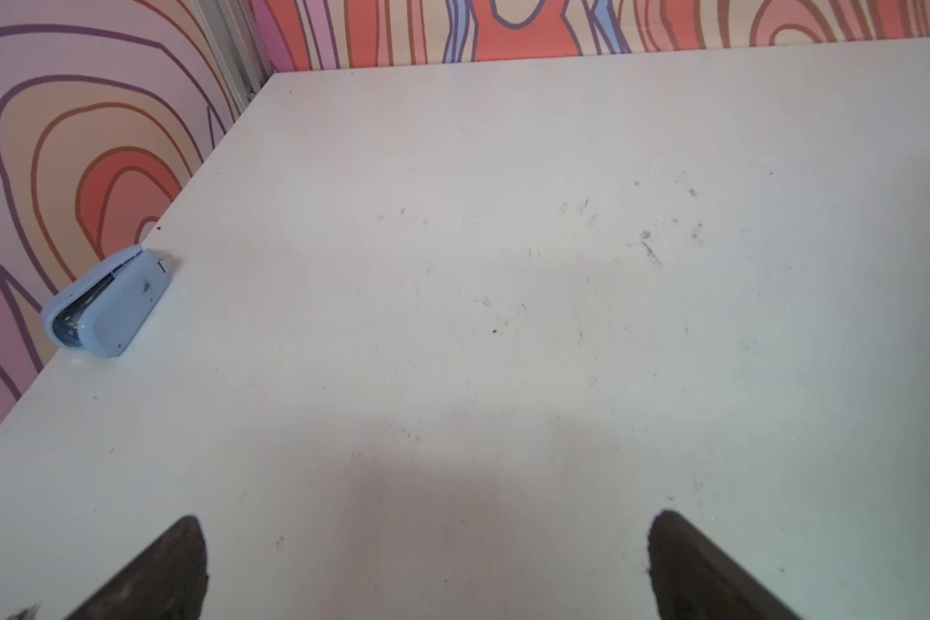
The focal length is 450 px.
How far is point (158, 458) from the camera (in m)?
0.192
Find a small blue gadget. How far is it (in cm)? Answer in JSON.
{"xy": [105, 306], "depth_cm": 22.0}
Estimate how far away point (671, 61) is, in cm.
34.0
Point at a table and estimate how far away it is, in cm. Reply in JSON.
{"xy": [471, 245], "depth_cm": 24.6}
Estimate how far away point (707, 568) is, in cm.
8.0
